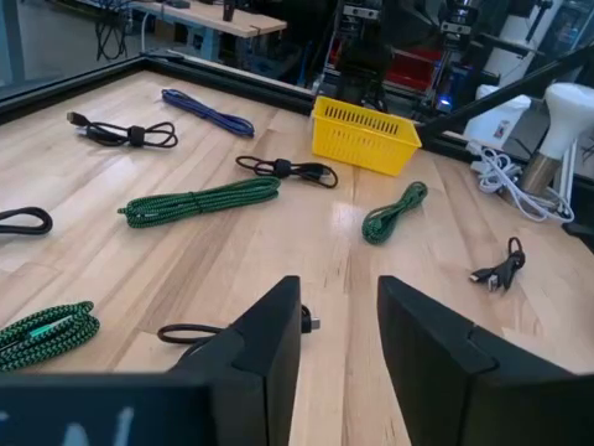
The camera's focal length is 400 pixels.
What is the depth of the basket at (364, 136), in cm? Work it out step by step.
Physical size ~ 13.9 cm
Opposite edges: (315, 124), (414, 151)
Size in the image = sqrt((414 - 315)**2 + (151 - 124)**2) = 103 px
Distance = focal length * physical size / size in the image = 400 * 13.9 / 103 = 54.0 cm
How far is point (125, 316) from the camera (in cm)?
25.9
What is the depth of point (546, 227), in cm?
56.5
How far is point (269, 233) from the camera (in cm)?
37.9
